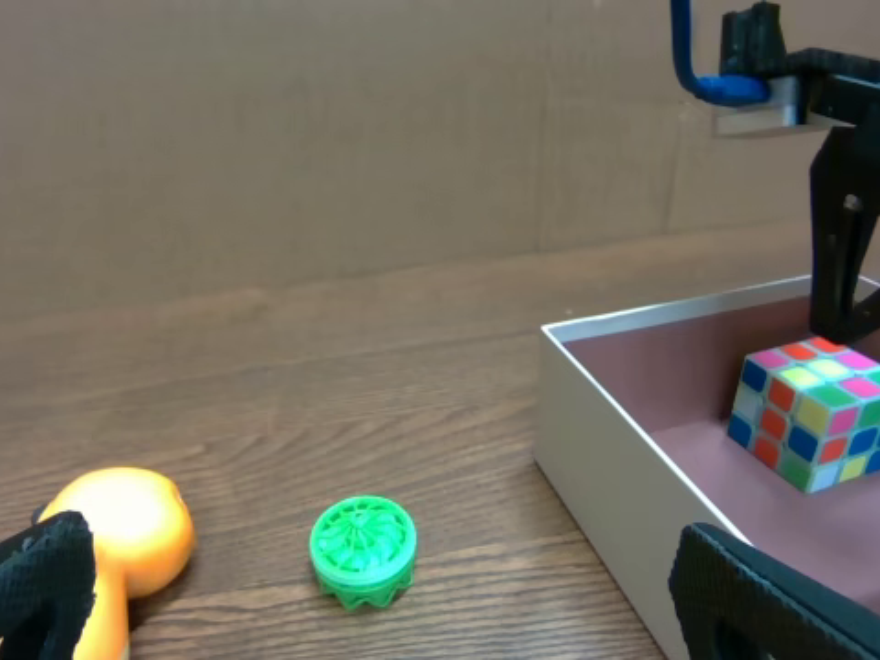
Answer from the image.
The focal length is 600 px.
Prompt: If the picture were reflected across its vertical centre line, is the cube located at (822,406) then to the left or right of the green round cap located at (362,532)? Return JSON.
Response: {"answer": "left"}

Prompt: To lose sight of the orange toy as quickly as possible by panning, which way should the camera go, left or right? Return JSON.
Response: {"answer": "right"}

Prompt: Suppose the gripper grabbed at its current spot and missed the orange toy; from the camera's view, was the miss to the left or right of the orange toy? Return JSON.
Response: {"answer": "right"}

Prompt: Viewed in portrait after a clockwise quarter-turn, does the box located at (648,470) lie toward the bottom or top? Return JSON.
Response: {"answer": "bottom"}

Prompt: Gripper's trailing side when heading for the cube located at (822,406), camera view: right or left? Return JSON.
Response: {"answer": "left"}

